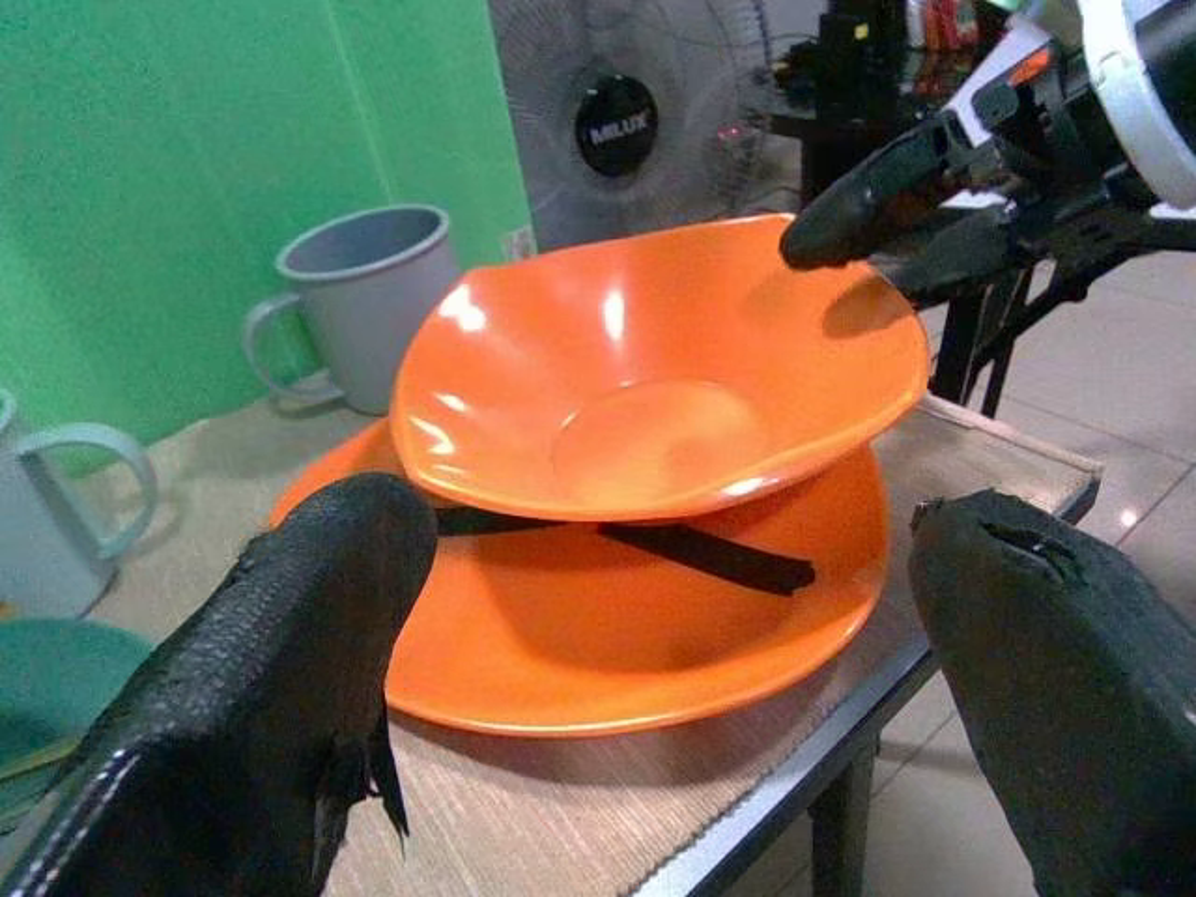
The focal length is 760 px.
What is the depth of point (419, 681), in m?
0.23
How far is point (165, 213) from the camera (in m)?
0.35
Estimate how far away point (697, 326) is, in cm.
33.1
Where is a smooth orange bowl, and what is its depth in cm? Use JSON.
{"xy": [658, 374], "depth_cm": 33.7}
